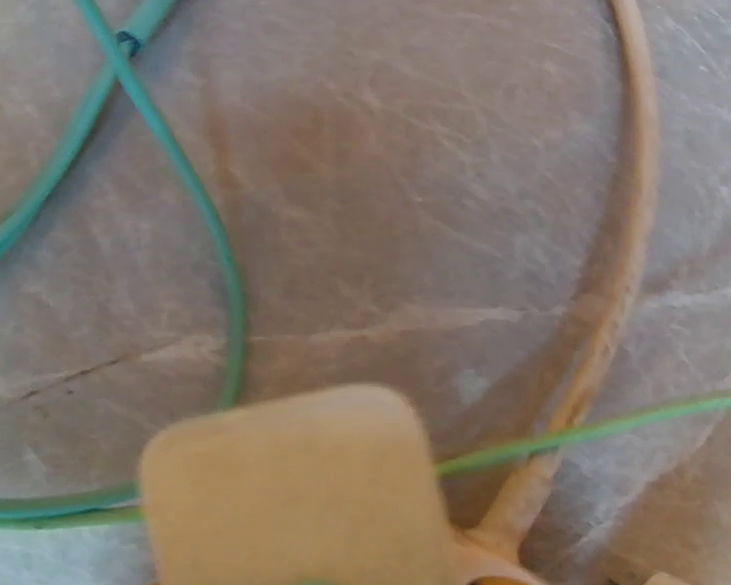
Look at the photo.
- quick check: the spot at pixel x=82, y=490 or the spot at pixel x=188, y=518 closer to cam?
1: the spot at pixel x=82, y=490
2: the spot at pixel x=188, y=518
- 2
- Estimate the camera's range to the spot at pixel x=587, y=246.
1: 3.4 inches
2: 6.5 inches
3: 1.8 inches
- 2
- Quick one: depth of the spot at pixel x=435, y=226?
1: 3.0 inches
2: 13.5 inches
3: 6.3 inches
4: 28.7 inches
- 3
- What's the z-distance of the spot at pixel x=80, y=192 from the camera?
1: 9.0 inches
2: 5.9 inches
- 2
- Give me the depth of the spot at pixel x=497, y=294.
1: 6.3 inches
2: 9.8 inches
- 1
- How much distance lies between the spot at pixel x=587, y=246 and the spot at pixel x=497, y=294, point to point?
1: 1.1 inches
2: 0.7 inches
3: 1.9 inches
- 1
